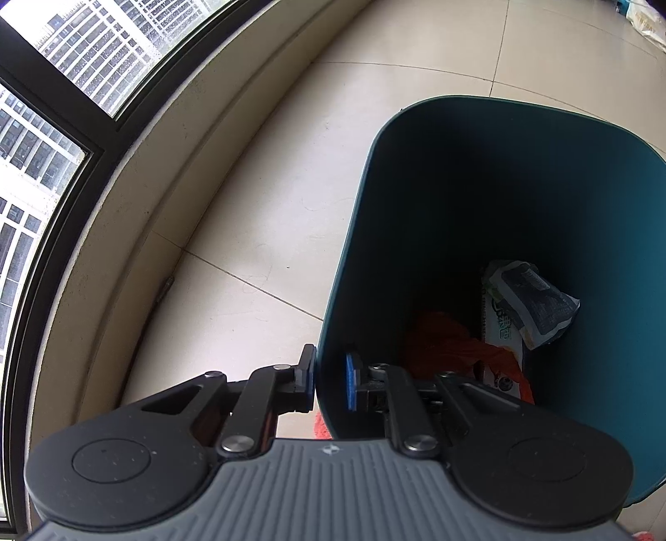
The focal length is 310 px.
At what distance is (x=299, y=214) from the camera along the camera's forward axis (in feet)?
1.614

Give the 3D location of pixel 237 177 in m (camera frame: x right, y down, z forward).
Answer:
(-0.185, -0.194, 0.571)

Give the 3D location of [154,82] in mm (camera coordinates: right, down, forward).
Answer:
(-310, -340, 397)

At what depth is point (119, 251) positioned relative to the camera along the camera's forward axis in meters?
0.436

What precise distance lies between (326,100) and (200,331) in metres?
0.515

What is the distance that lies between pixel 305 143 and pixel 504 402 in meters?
0.562

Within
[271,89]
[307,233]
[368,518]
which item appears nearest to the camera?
[368,518]

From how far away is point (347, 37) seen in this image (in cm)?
66.2

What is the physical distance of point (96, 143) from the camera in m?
0.359

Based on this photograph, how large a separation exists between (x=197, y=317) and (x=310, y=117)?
44.0 centimetres

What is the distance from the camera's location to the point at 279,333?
1.423 feet

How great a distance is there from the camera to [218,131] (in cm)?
52.3

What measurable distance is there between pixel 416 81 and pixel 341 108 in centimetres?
16.9

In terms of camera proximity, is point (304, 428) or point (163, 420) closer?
point (163, 420)

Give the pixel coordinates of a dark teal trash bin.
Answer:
[354,258]

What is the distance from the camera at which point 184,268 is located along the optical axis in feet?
1.756

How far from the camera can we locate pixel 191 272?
52.6cm

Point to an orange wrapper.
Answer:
(454, 346)

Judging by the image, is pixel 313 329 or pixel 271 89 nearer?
pixel 313 329
